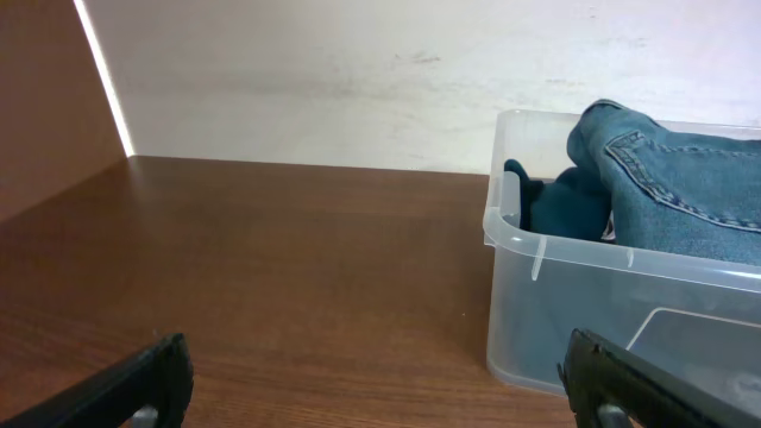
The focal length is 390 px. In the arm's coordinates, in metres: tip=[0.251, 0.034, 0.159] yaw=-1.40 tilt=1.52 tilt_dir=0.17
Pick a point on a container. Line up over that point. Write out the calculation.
Container: at (670, 303)
Spot straight below the gripper: below the picture
Error right in the picture ≈ 0.154 m
Error up in the picture ≈ 0.087 m
Picture right, in the arm's axes = (cos(yaw), sin(yaw)) = (cos(-1.40), sin(-1.40)) = (0.170, -0.985)
Picture up, in the arm's axes = (-sin(yaw), cos(yaw)) = (0.985, 0.170)
Move = error right × picture right + error up × picture up = 0.154 × (0.170, -0.985) + 0.087 × (0.985, 0.170) = (0.112, -0.137) m
New position = tip + move = (0.251, 0.034) + (0.112, -0.137) = (0.363, -0.103) m
Length of the move = √(0.112² + (-0.137)²) = 0.177 m
Lined up already (within 0.02 m)? 0.177 ≥ 0.02, so no
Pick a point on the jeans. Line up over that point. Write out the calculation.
Jeans: at (680, 178)
Spot straight below the gripper: below the picture
Error right in the picture ≈ 0.213 m
Error up in the picture ≈ 0.182 m
Picture right, in the arm's axes = (cos(yaw), sin(yaw)) = (cos(-1.40), sin(-1.40)) = (0.170, -0.985)
Picture up, in the arm's axes = (-sin(yaw), cos(yaw)) = (0.985, 0.170)
Move = error right × picture right + error up × picture up = 0.213 × (0.170, -0.985) + 0.182 × (0.985, 0.170) = (0.215, -0.179) m
New position = tip + move = (0.251, 0.034) + (0.215, -0.179) = (0.466, -0.145) m
Length of the move = √(0.215² + (-0.179)²) = 0.280 m
Lined up already (within 0.02 m)? 0.280 ≥ 0.02, so no
